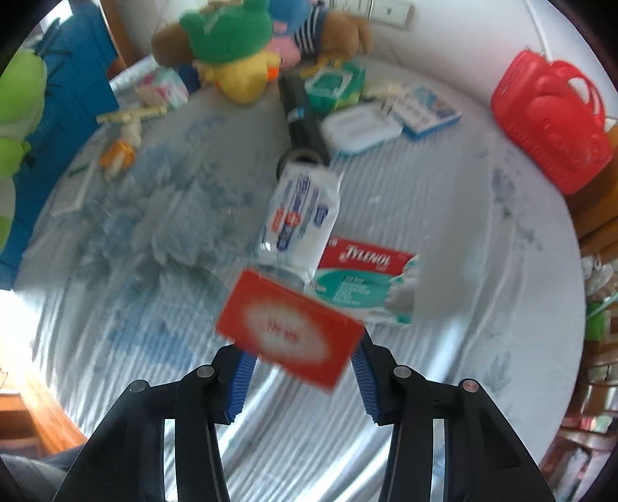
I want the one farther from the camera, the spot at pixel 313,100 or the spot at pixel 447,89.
the spot at pixel 447,89

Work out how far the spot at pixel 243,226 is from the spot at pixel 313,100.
234 mm

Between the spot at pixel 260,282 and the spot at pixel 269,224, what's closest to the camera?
the spot at pixel 260,282

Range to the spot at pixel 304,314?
82 mm

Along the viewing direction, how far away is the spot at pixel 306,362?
79 mm

